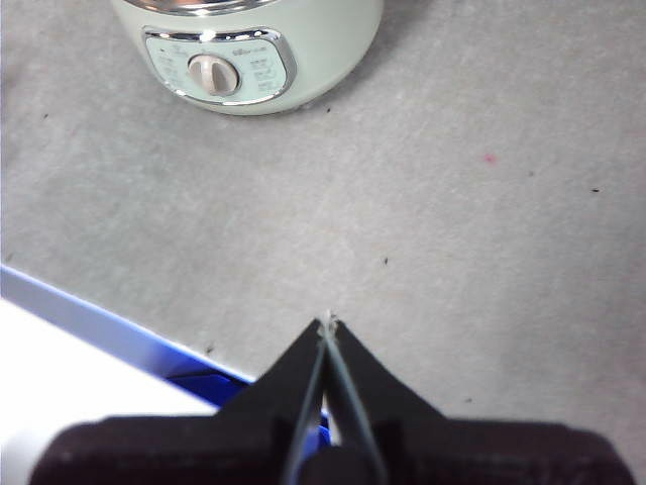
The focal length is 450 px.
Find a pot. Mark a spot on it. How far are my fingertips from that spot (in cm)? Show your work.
Where the fingertips would meet: at (330, 329), depth ≈ 13.4 cm
Pot: at (303, 40), depth ≈ 35.8 cm
Forward = object depth - fingertip depth = 35.8 - 13.4 = 22.4 cm
Right of the fingertips ≈ -2.2 cm
Down from the fingertips ≈ -18.3 cm
Straight-line distance = √(forward² + right² + down²) = √(22.4² + (-2.2)² + (-18.3)²) = 29.0 cm
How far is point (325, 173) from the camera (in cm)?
41.9
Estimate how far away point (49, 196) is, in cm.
44.0
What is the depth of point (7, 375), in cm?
37.9
